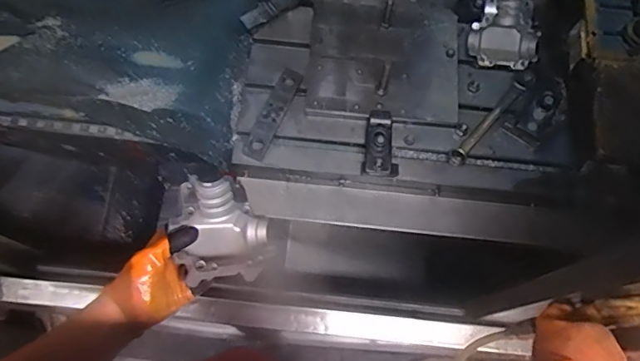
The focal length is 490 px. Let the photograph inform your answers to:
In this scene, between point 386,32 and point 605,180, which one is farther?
point 386,32

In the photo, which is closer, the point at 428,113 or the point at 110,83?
the point at 428,113

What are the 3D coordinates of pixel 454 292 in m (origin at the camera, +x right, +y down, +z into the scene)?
(0.295, 0.246, 1.088)

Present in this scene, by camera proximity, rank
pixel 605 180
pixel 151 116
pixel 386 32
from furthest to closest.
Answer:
pixel 151 116 → pixel 386 32 → pixel 605 180

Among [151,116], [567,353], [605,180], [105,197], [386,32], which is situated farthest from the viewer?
[105,197]

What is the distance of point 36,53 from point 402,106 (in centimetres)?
89.4

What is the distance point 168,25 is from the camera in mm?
1263

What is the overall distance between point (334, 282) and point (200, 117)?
1.611ft

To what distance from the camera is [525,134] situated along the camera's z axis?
0.947 m

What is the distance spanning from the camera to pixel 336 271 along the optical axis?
116.5 centimetres

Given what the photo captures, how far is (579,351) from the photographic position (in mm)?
461

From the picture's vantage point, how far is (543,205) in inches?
37.87

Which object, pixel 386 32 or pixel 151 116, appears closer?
pixel 386 32

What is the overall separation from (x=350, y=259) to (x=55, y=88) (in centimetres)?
82.6

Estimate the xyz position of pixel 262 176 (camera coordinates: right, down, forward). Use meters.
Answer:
(-0.117, -0.008, 1.006)

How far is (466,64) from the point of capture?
3.329ft

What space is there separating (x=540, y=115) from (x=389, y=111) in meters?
0.288

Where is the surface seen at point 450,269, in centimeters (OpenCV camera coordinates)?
(28.8, 19.6, 109.6)

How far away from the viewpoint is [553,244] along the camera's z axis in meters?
0.973

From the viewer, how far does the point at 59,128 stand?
1.127m

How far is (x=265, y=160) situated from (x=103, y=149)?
529 mm

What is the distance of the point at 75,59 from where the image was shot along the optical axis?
1.214 m

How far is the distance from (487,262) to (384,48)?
1.655ft
